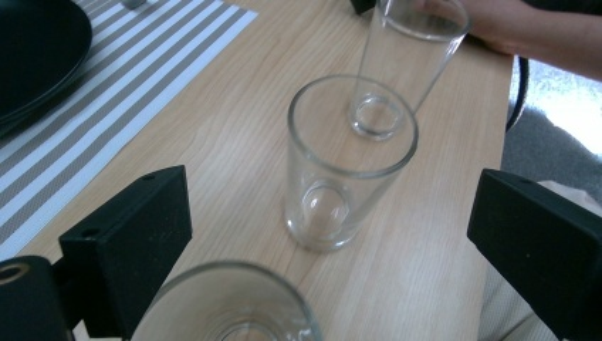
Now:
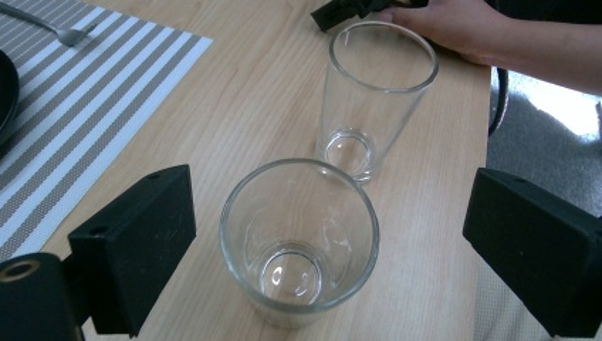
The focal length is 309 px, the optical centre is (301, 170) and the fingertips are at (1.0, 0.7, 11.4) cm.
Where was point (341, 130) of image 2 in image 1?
[372, 94]
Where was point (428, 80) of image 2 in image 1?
[463, 31]
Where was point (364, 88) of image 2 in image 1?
[406, 36]
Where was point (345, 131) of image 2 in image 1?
[376, 96]
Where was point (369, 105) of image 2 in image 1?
[406, 64]
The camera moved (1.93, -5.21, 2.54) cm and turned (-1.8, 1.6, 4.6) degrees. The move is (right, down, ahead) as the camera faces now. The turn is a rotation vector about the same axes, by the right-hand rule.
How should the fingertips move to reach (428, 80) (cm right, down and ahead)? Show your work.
In image 1: (463, 31)
Lens distortion: small
Without the rotation = (463, 31) rotated by (1.8, -1.6, -4.6) degrees = (443, 9)
Shift in y = 9 − 80 = -71 px
Pixels from centre = 9 − 170 = -161 px
Depth = (focal length × move down − pixels from centre × move ahead) / shift = (309 × (-5.21) − (-161) × 2.54) / (-71) = (-1609.89 − (-408.94)) / (-71) = -1200.95 / (-71) = 16.9 cm
Right of the camera = (x − centre x) × depth / focal length = (428 − 301) × 16.9 / 309 = 6.9 cm
Down from the camera = (y − centre y) × depth / focal length = (80 − 170) × 16.9 / 309 = -4.9 cm
From the fingertips = (right, down, depth) − fingertips = (6.9, -4.9, 16.9) − (1.0, 0.7, 11.4) = (5.9, -5.6, 5.5) cm
If I closed now, would that point be between the fingertips? no
